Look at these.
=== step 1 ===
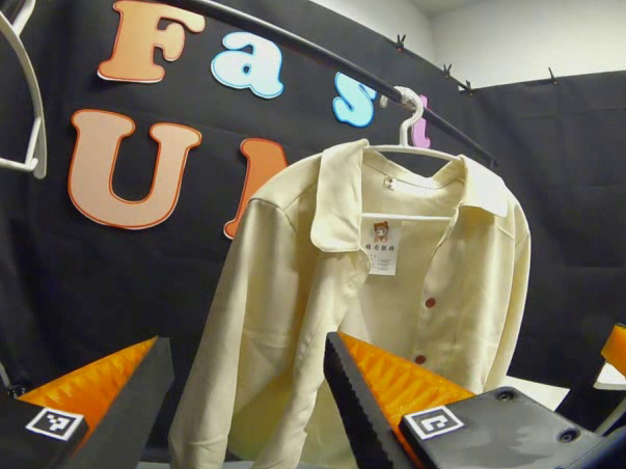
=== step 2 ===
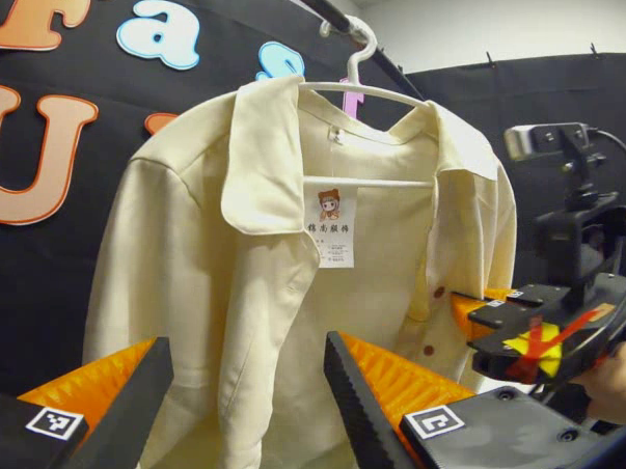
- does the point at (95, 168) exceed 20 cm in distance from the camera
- Yes.
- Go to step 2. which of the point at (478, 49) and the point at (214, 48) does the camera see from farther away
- The point at (478, 49).
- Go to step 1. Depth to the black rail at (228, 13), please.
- 22.2 cm.
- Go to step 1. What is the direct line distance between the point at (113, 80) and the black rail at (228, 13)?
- 63.5 cm.
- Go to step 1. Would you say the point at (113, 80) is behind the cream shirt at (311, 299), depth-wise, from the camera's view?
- Yes.
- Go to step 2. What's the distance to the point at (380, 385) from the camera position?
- 11.2 cm.
